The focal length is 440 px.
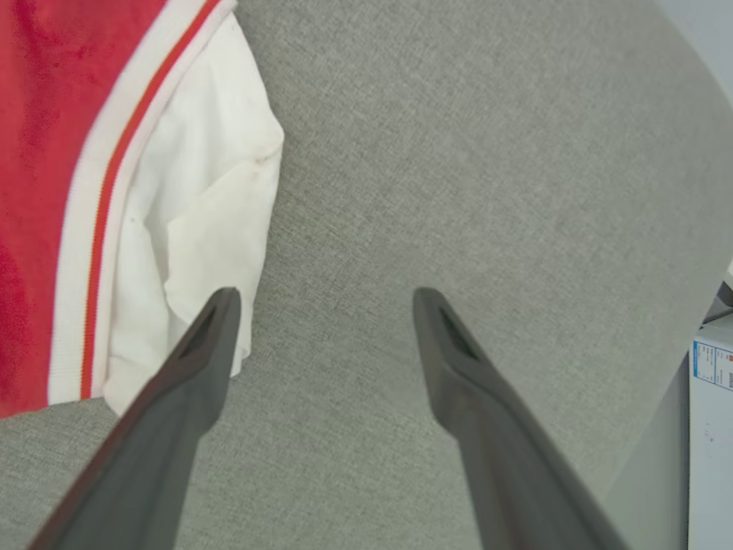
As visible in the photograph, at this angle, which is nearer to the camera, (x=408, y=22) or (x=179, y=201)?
(x=179, y=201)

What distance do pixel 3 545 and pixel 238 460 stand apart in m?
0.108

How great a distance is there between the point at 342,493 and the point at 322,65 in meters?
0.201

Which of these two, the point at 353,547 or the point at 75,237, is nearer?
the point at 75,237

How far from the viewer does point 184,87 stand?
0.513 feet

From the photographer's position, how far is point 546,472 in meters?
0.066

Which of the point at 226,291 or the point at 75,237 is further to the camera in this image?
the point at 75,237

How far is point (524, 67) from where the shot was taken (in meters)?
0.226

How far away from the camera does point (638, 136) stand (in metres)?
0.267

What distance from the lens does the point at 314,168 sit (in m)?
0.186

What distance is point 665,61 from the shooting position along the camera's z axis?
28.0 centimetres

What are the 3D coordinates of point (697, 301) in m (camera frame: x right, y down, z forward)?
(0.222, 0.018, 0.308)

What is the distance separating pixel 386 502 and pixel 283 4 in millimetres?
239

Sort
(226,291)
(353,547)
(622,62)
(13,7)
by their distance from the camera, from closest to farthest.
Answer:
(226,291) < (13,7) < (353,547) < (622,62)

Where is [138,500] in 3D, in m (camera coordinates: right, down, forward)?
(-0.032, 0.032, 0.058)

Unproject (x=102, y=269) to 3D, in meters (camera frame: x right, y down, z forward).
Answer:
(-0.097, -0.002, 0.149)

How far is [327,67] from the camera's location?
0.603 ft

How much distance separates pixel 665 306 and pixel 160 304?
0.983 feet

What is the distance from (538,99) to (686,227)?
0.475 ft

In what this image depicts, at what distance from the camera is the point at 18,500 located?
164 millimetres

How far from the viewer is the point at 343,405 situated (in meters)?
0.207

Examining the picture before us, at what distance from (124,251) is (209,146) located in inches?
2.01

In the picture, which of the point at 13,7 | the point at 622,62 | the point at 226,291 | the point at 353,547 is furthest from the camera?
the point at 622,62
